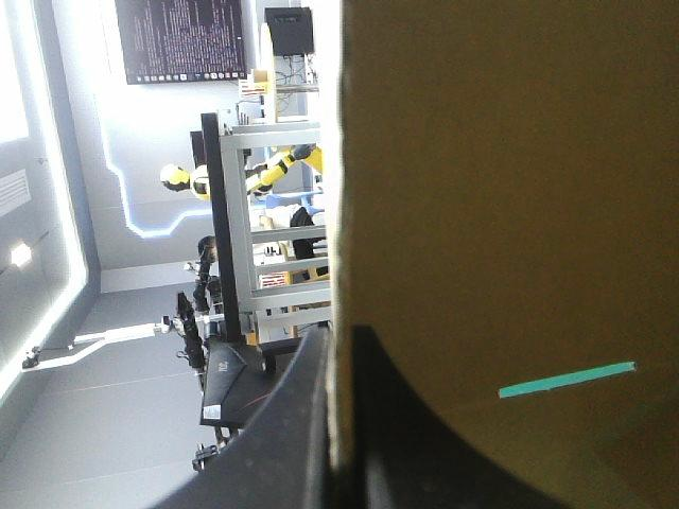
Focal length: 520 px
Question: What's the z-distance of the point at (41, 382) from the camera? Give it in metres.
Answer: 4.135 m from the camera.

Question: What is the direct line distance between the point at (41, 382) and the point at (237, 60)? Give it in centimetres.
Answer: About 349.3 cm, straight-line.

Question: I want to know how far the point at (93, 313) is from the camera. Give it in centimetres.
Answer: That's 526.2 cm.

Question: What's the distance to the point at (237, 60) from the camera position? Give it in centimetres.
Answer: Close to 550.6 cm.

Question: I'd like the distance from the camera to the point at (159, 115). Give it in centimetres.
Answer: Around 544.3 cm.

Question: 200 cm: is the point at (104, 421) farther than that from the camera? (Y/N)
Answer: Y

